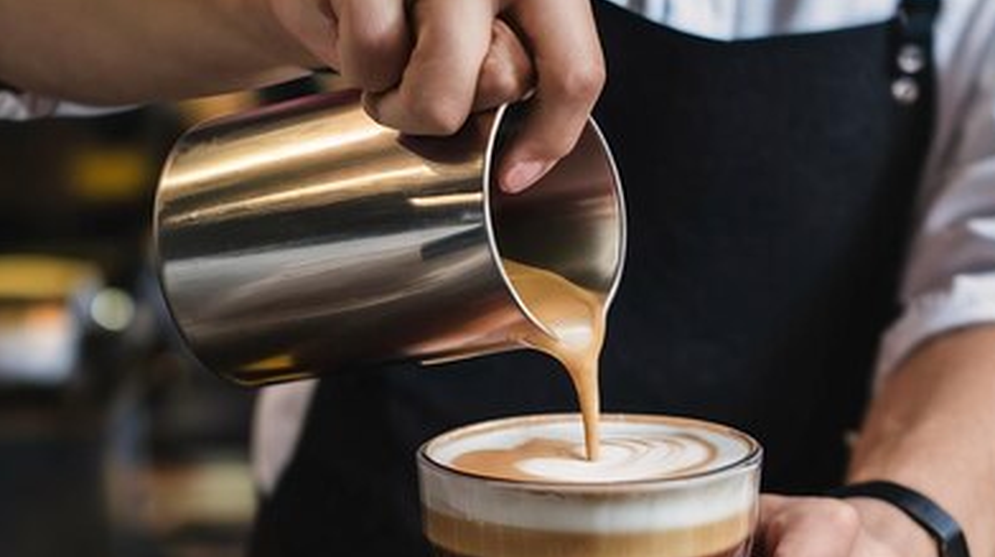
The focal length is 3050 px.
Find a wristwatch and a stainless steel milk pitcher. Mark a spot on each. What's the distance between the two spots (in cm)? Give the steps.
Wristwatch: at (942, 543), depth: about 89.1 cm
Stainless steel milk pitcher: at (365, 237), depth: about 80.1 cm
Offset in the image plane: about 18.2 cm
Depth offset = 89.1 - 80.1 = 9.0 cm
Distance = sqrt(offset in the image plane^2 + depth offset^2) = sqrt(18.2^2 + 9.0^2) = 20.3 cm
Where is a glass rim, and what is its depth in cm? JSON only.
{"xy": [594, 487], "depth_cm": 73.1}
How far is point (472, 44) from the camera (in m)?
0.740
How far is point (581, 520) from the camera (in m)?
0.733
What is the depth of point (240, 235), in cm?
81.8
